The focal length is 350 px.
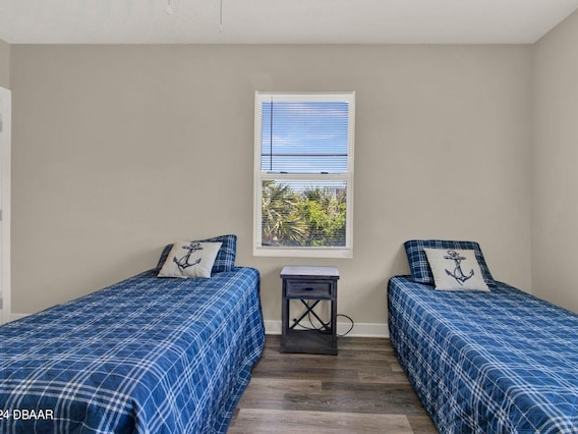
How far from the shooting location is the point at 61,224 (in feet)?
10.7

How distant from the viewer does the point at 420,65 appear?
3.05 meters

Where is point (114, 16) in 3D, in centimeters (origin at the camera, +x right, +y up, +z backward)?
(-135, 155, -276)

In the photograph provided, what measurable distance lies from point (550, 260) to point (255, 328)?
239cm

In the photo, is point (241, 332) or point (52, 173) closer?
point (241, 332)

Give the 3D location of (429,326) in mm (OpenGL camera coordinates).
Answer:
(784, -608, -1929)

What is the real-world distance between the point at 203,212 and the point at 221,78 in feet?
3.95

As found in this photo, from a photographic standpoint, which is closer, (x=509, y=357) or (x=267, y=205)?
(x=509, y=357)

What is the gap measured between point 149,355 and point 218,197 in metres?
2.02

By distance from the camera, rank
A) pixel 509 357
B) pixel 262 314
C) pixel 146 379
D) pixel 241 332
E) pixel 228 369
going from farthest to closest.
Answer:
pixel 262 314 > pixel 241 332 > pixel 228 369 > pixel 509 357 > pixel 146 379

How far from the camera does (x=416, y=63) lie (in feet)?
10.0

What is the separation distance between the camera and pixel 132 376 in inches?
43.6

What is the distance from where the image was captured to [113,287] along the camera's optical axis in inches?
89.6

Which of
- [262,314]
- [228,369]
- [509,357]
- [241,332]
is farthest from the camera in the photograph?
[262,314]

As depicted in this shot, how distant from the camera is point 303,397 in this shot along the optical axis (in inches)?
80.4

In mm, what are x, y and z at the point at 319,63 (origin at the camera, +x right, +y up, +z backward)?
(268, 1359, -3107)

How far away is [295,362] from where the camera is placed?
254 centimetres

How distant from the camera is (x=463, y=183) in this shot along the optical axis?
3021 mm

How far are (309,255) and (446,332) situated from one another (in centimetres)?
155

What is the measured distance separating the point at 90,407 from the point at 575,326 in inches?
85.6

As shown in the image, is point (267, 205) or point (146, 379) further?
point (267, 205)

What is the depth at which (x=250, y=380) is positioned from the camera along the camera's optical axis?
88.6 inches

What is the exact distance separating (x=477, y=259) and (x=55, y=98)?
3.95m
